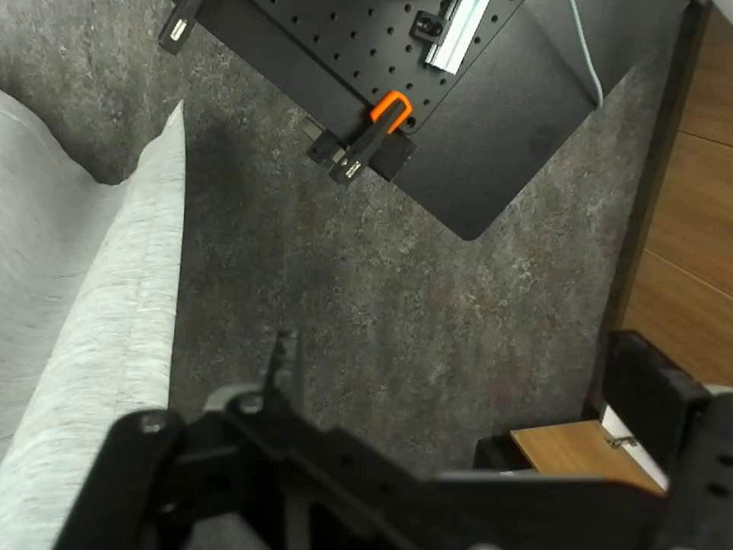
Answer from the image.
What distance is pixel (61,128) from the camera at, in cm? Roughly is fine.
126 cm.
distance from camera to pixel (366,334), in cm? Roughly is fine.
165 cm.
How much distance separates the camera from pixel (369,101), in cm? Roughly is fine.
57 cm.
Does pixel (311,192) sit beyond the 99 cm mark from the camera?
Yes.
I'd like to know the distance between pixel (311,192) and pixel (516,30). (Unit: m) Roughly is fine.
0.92 m.
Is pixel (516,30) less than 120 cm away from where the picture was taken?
Yes.
